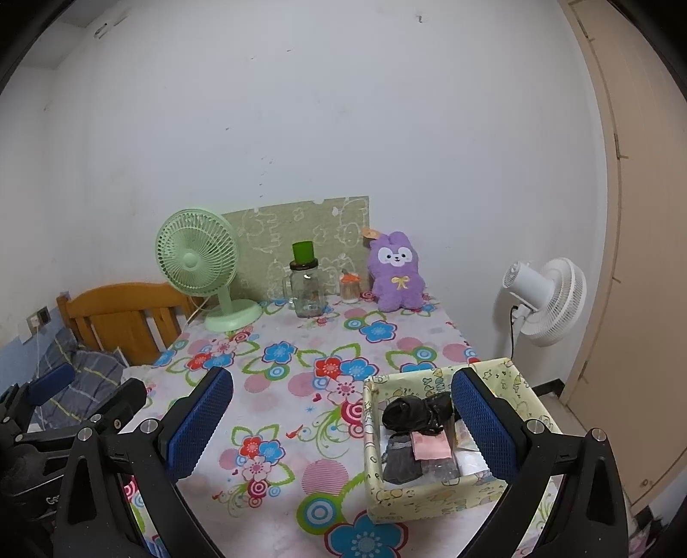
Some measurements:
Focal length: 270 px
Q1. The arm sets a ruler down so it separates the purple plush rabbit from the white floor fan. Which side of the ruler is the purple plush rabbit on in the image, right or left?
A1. Left.

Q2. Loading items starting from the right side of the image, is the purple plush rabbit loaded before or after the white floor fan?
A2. After.

